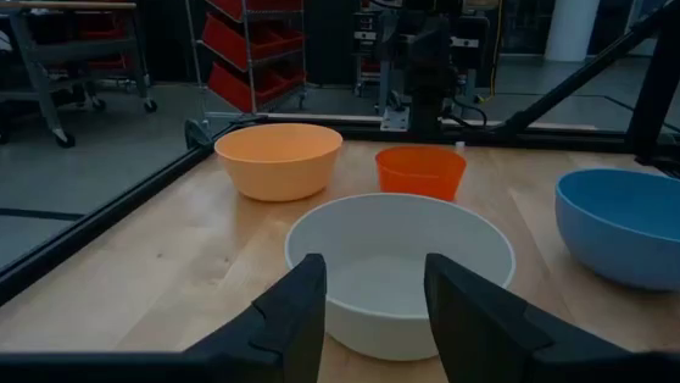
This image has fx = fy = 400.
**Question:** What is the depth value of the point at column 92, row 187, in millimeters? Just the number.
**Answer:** 2217

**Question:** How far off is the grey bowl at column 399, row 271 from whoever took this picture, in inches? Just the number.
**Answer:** 14.2

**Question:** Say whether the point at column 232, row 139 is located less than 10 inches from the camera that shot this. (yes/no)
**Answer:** No.

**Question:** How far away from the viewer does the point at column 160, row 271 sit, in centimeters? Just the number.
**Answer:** 38.0

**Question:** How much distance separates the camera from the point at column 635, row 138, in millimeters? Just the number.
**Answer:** 668

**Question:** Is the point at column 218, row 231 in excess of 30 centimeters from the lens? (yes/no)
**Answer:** Yes.

